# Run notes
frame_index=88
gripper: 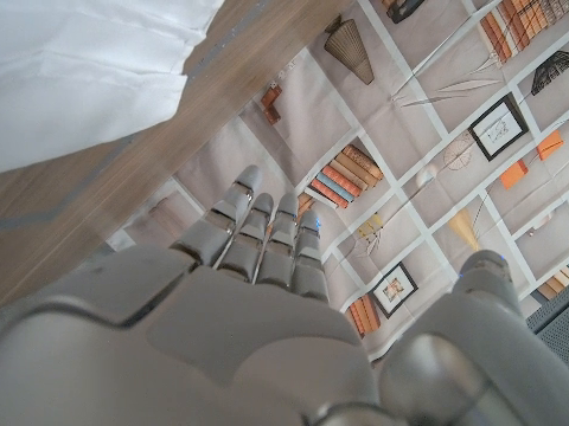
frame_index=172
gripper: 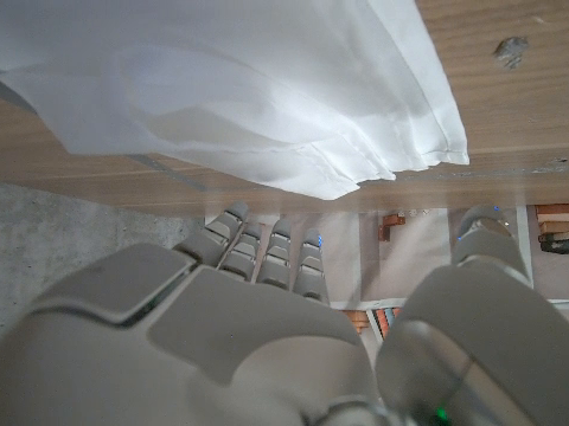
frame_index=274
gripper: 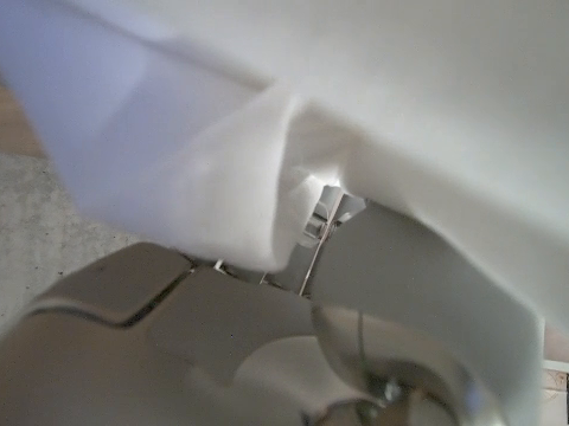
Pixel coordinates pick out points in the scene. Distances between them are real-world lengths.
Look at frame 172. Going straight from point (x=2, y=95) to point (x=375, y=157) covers 249 mm.
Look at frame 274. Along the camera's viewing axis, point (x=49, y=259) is 401 mm out.
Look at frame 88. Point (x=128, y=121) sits 215 mm from the camera.
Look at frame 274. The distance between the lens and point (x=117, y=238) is 503 mm.
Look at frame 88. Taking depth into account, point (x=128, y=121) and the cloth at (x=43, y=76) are 68 mm apart.
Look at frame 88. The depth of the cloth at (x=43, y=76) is 148 mm.
